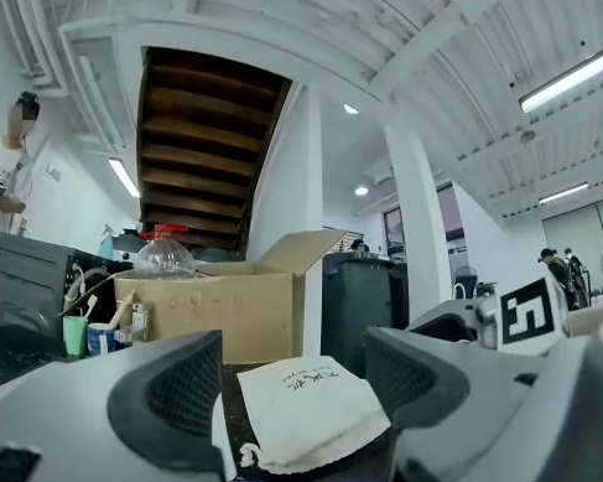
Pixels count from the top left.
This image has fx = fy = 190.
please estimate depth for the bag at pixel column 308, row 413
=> 0.23 metres
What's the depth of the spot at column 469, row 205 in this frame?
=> 4.07 metres
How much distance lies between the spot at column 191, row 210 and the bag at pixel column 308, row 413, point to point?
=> 2.35 metres
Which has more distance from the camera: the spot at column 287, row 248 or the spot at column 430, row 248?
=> the spot at column 430, row 248
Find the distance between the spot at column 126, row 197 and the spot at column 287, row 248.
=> 4.37 metres
